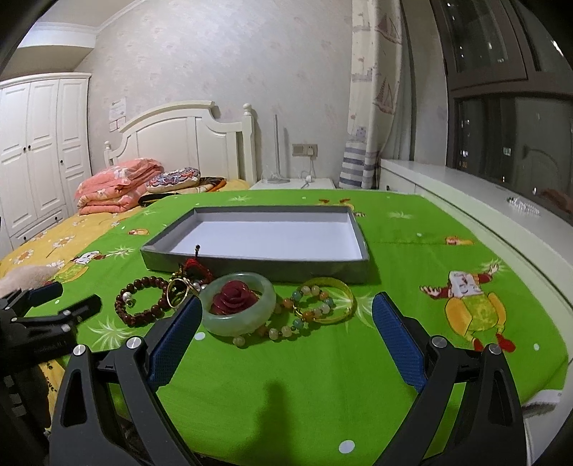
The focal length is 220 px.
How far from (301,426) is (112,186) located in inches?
64.57

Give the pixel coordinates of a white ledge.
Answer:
(483, 200)

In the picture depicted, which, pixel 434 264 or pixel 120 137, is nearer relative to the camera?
pixel 434 264

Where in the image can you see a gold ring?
(173, 292)

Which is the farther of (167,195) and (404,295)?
(167,195)

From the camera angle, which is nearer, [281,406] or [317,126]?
[281,406]

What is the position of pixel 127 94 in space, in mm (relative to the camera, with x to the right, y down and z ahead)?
(-1492, -1323, 1317)

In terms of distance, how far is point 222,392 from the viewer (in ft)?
0.41

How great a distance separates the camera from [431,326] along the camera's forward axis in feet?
0.54

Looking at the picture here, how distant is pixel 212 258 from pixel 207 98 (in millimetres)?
1622

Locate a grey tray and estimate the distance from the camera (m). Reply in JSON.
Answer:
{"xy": [272, 268], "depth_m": 0.235}

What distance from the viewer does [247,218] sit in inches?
15.59

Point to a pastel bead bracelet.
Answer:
(307, 317)

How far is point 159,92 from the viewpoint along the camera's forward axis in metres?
1.32

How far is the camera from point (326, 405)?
11.6 centimetres

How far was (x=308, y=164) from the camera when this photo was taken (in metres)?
1.50

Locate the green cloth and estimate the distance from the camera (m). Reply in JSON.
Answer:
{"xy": [412, 258], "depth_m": 0.271}

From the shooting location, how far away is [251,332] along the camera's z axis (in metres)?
0.18

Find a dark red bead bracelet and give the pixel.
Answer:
(123, 309)

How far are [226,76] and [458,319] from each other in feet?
5.87

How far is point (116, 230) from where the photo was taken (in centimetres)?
40.9

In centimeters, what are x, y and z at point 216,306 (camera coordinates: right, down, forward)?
(-6.8, 6.5, 19.3)

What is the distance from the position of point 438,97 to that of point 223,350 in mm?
1303
